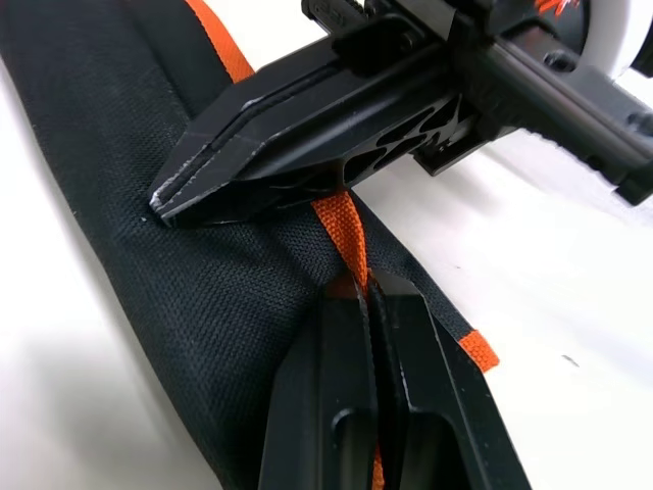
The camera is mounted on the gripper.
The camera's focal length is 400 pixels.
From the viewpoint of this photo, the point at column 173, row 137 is 10.3 cm away.
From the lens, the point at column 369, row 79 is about 8.9 cm away.
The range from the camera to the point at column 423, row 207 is 15.0 cm.
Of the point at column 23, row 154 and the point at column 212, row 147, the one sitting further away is the point at column 23, row 154.
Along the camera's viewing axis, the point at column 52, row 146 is 10.2 cm out.
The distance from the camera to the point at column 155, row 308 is 8.3 cm.
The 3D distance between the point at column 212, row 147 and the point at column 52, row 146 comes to 4.9 cm.
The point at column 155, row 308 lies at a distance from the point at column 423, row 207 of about 10.2 cm.
